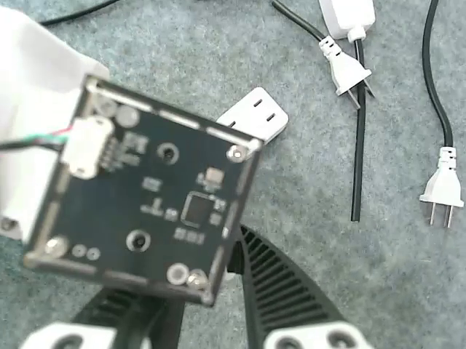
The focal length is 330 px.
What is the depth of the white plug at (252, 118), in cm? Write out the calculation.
Physical span ≈ 3.2 cm
Edge pixels: (237, 102), (271, 139)
Span in pixels = √((271 - 237)² + (139 - 102)²) = 50 px
Depth = focal length × physical span / span in pixels = 330 × 3.2 / 50 = 21.1 cm
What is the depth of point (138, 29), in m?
0.226
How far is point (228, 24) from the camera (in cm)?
23.4
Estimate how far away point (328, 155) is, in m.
0.223
